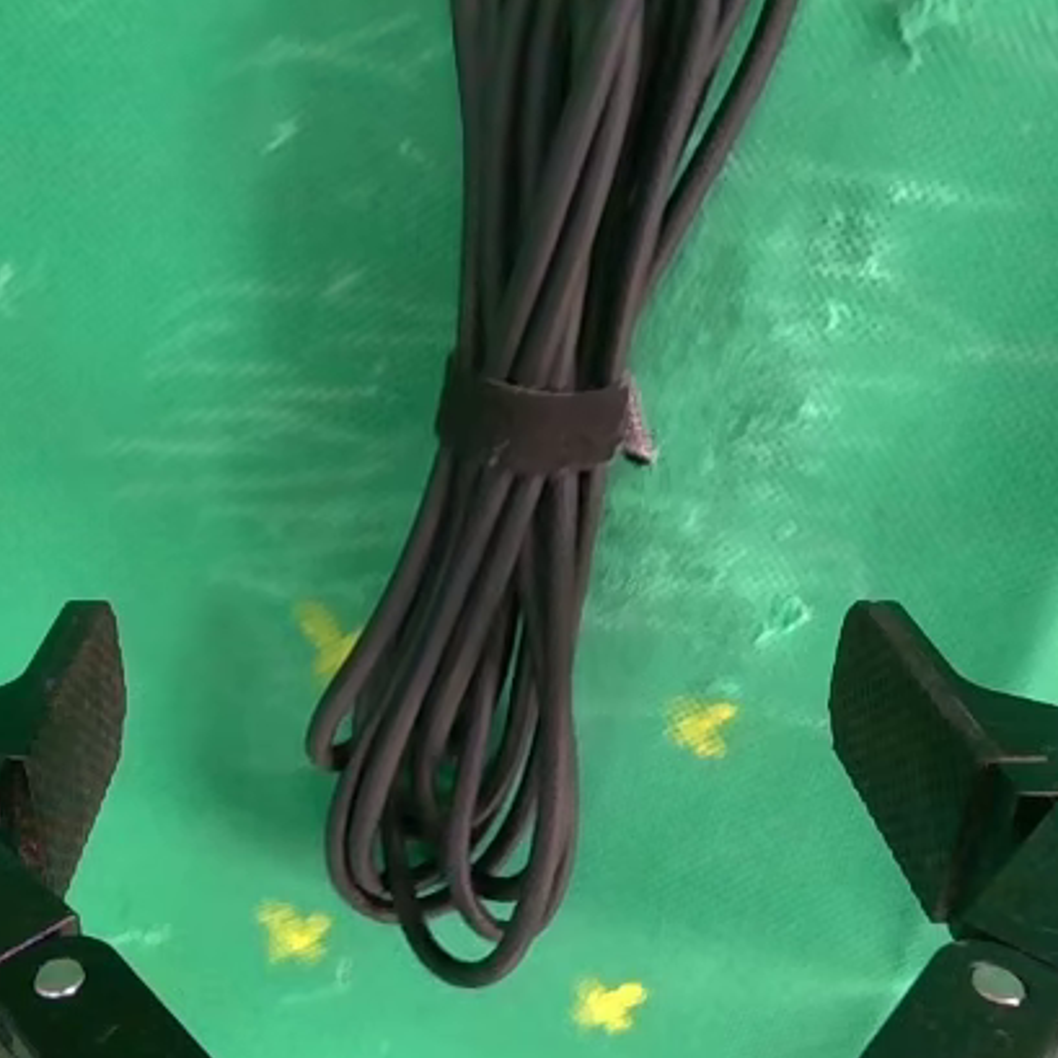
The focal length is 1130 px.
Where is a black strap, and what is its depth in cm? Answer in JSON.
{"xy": [523, 430], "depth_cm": 15.2}
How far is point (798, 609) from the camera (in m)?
0.185
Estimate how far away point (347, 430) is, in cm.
17.8
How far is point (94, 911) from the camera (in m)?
0.213
